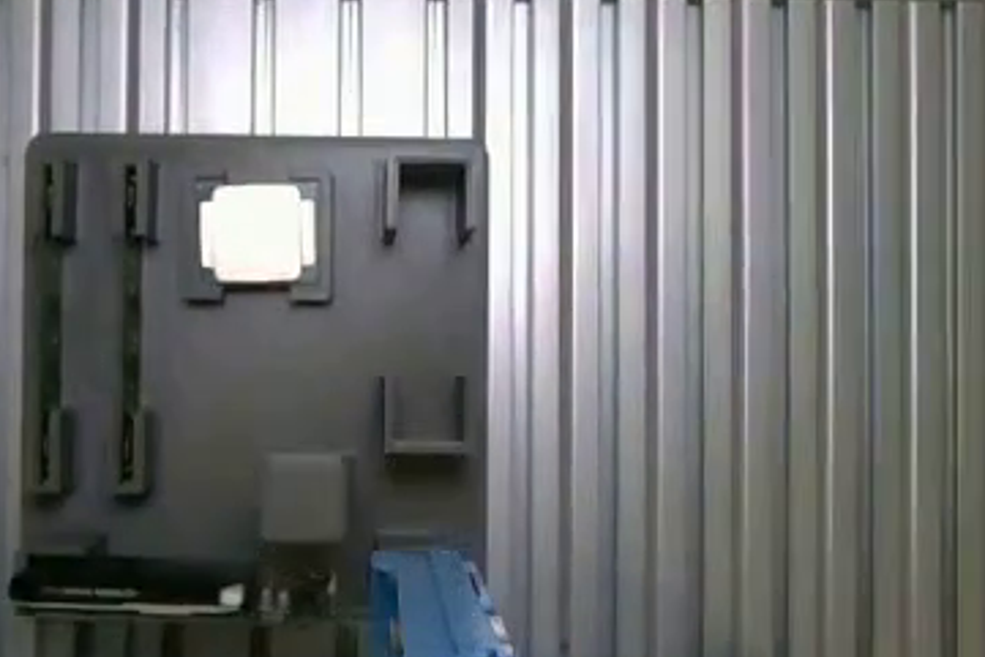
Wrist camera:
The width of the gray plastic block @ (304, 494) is 27 mm.
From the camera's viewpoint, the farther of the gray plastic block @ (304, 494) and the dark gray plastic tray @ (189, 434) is the dark gray plastic tray.
